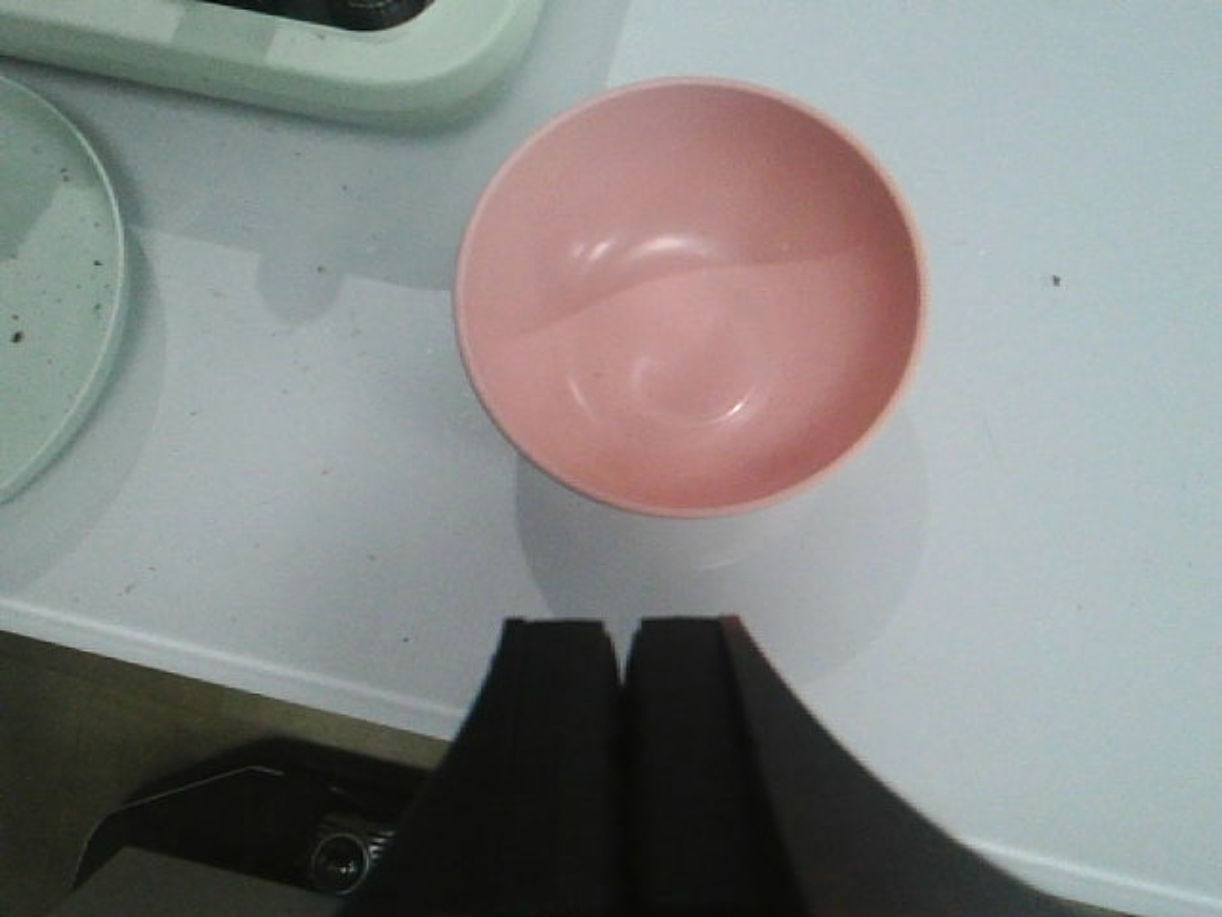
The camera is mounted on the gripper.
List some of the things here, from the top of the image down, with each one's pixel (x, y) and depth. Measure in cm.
- light green plastic appliance: [436, 65], 29.3 cm
- light green plate: [62, 239], 34.2 cm
- pink bowl: [680, 297], 31.8 cm

